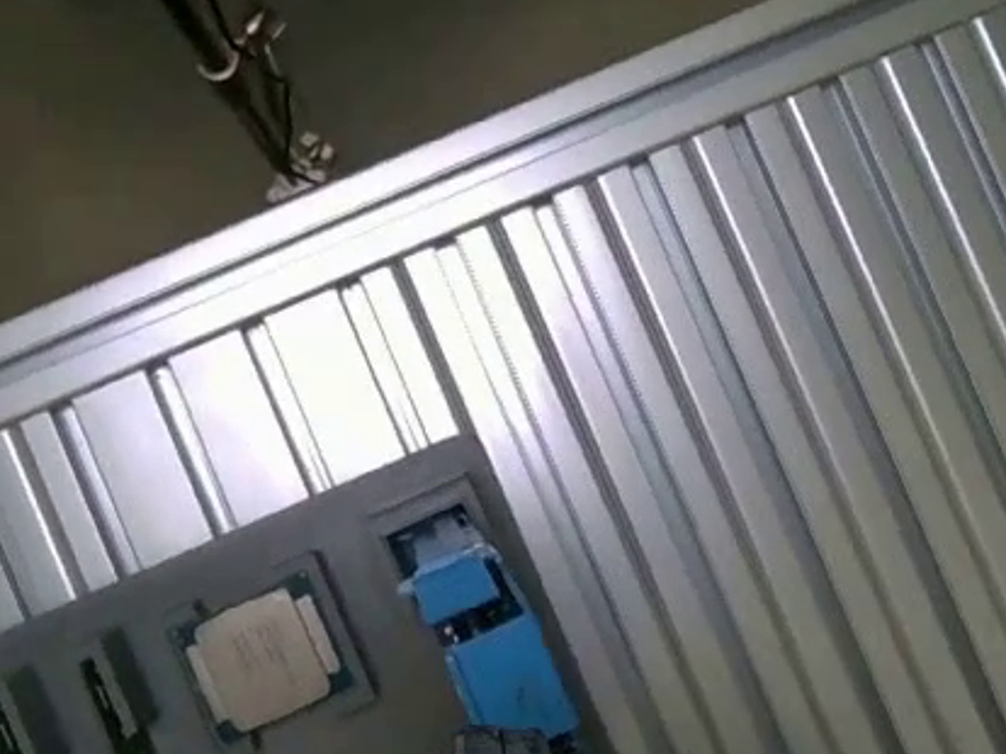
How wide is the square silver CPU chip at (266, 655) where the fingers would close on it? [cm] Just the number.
4.8
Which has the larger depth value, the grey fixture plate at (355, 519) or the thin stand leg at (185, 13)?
thin stand leg
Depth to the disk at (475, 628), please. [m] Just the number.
0.202
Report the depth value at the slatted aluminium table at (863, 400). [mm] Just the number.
362
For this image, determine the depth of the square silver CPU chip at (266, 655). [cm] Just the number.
33.7
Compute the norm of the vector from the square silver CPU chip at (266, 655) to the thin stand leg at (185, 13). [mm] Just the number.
301
